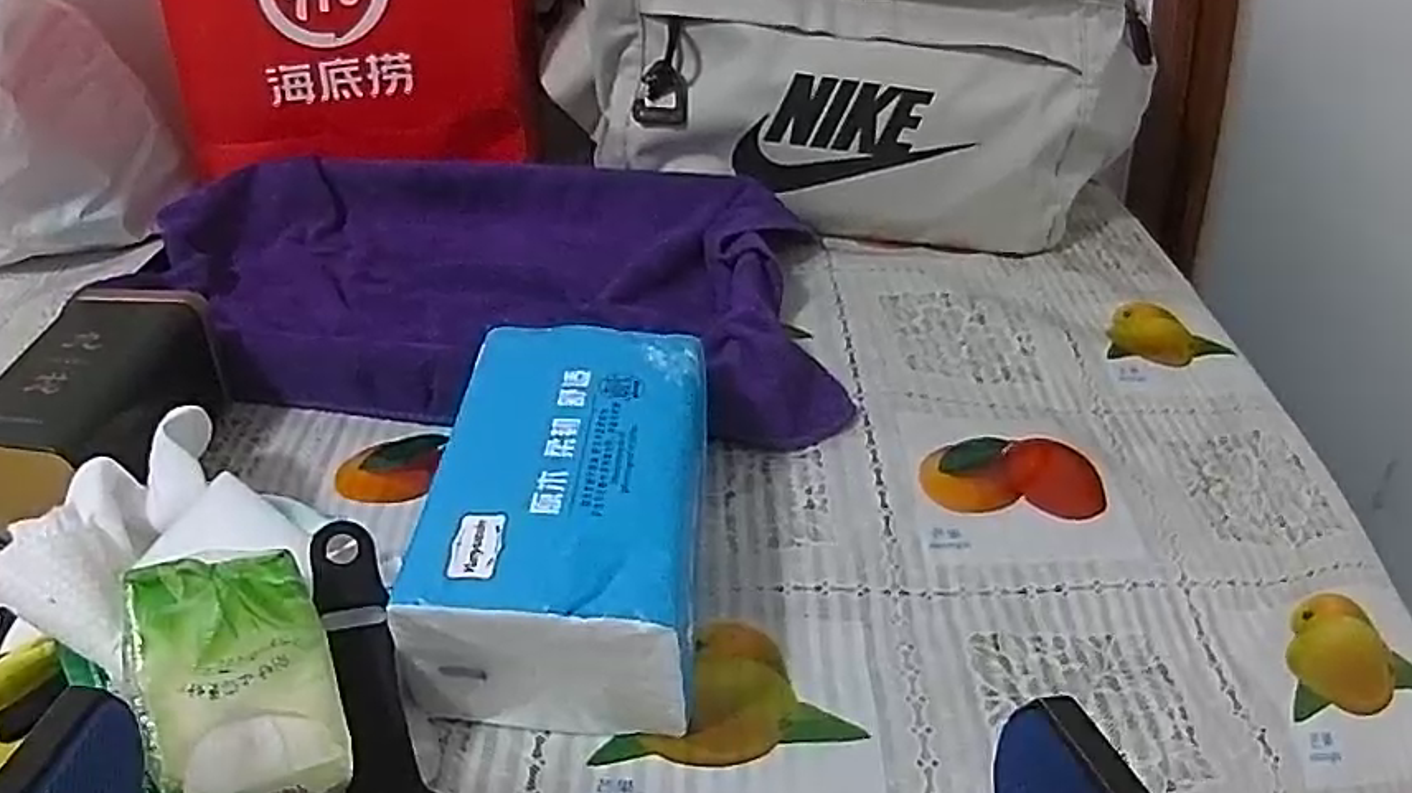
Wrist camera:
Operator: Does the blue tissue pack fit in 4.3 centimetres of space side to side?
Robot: no
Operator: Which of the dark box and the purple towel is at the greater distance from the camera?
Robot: the purple towel
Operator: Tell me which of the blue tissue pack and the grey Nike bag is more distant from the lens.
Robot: the grey Nike bag
